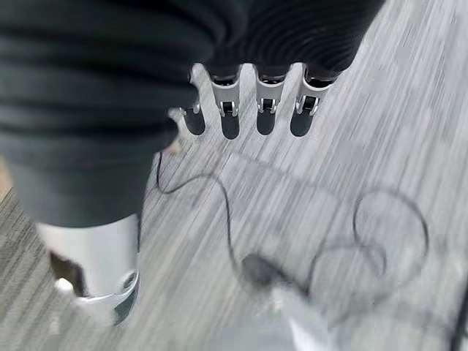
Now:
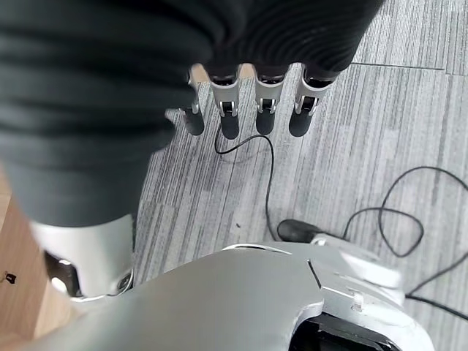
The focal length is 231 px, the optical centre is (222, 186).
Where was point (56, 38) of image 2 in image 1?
on the gripper
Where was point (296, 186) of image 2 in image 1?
[171, 268]
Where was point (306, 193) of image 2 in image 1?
[178, 279]
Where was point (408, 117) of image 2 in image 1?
[290, 231]
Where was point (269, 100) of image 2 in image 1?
on the gripper
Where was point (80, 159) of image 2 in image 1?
on the gripper
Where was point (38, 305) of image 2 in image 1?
out of view
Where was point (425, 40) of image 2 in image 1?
[328, 163]
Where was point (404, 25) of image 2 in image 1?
[315, 143]
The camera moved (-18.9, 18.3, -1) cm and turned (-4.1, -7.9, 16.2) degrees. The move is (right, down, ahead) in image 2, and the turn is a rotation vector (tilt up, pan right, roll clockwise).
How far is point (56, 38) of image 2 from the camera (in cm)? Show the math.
Match in image 1: it moves with the camera, so can't triangulate
Estimated depth ≈ 3.8 cm
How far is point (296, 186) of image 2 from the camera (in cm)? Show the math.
Match in image 1: (171, 268)
Lens distortion: small
Without the rotation = (171, 268) rotated by (4.1, 7.9, -16.2) degrees = (226, 255)
Parallax in x = 226 - 296 = -70 px
Pixels from centre = 226 - 222 = 4 px
Depth = (focal length × move right - pixels from centre × move ahead) / parallax = (231 × (-18.9) - 4 × (-1)) / (-70) = (-4365.9 - (-4)) / (-70) = -4361.9 / (-70) = 62.3 cm
